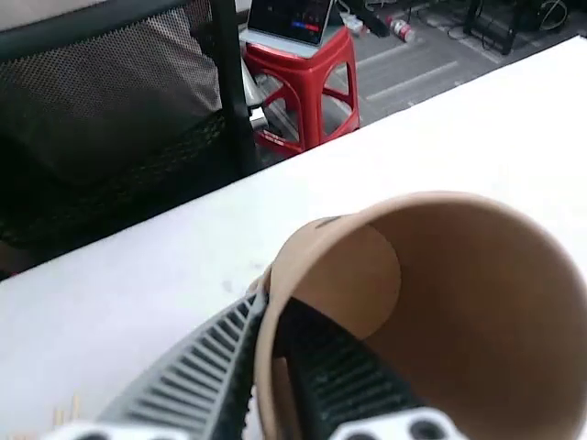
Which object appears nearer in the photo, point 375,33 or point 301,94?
point 301,94

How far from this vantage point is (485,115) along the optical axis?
1.627ft

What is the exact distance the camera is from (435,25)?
1.986 m

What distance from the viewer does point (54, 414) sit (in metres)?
0.363

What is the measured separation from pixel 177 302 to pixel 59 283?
14.2 cm

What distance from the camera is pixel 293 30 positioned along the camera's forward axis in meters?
1.235

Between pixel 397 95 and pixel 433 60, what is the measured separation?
28.3 centimetres

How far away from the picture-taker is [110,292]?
0.428 m

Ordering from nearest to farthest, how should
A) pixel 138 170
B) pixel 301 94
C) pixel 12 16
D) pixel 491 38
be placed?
pixel 12 16, pixel 138 170, pixel 301 94, pixel 491 38

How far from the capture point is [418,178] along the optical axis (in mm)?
456

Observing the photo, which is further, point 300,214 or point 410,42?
point 410,42

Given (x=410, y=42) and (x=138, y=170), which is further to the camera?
(x=410, y=42)

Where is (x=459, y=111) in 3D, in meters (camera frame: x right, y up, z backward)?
(0.200, 0.135, -0.507)

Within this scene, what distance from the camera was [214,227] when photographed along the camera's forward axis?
1.502 feet

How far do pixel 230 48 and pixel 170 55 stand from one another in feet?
0.260

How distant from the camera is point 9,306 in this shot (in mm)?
438

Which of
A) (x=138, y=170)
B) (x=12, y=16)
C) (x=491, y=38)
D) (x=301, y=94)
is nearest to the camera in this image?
(x=12, y=16)

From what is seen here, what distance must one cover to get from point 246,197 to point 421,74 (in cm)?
155.6

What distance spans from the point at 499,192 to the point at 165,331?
36.1 cm

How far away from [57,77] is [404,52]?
1.715 m

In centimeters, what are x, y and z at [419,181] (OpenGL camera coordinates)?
(13.7, 4.4, -45.3)

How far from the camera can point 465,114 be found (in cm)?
50.2

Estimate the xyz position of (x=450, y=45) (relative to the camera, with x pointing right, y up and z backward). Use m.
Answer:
(0.704, 0.798, -1.876)
